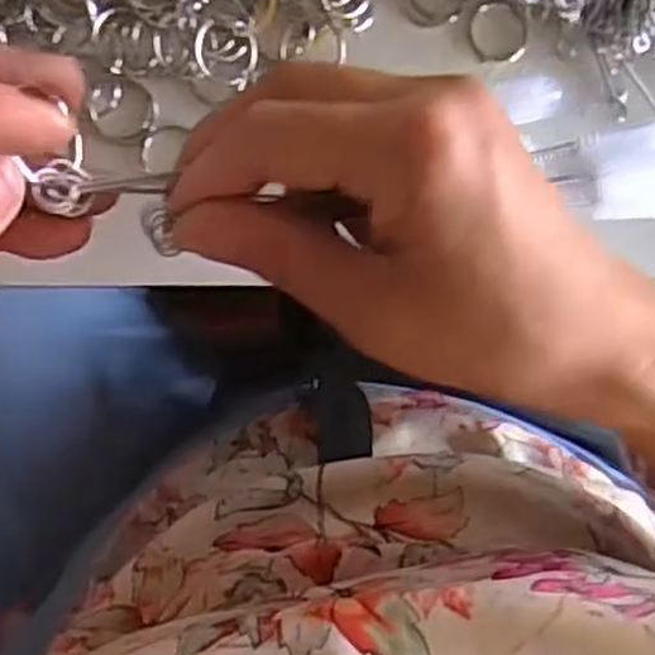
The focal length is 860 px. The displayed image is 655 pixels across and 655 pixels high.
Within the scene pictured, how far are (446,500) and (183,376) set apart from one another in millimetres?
190

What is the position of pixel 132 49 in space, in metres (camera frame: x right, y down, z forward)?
(-0.072, -0.103, 0.319)

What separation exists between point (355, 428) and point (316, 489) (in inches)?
2.09

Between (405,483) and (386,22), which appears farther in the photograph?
(386,22)

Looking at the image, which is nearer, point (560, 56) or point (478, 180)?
point (478, 180)

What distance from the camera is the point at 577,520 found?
0.984 feet

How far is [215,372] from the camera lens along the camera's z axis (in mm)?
471

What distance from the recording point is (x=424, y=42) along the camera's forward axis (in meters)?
0.345

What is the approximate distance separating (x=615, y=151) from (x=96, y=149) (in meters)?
0.187

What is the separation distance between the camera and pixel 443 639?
8.40 inches

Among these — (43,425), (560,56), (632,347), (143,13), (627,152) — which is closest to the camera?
(632,347)

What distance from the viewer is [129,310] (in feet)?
1.432

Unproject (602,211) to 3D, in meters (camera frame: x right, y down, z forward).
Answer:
(0.093, -0.039, 0.289)

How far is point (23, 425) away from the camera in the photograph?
1.251 ft

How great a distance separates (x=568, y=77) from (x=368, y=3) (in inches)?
3.46

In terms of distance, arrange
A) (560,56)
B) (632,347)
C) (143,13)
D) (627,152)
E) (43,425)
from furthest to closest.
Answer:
1. (43,425)
2. (560,56)
3. (143,13)
4. (627,152)
5. (632,347)

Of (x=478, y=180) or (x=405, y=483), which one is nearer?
(x=478, y=180)

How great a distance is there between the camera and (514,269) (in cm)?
19.7

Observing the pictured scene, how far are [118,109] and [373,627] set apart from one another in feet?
0.694

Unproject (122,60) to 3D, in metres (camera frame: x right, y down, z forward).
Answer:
(-0.076, -0.099, 0.319)

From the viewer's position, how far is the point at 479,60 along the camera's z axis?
349mm

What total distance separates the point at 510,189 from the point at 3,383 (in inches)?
10.49

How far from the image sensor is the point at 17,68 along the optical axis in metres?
0.201
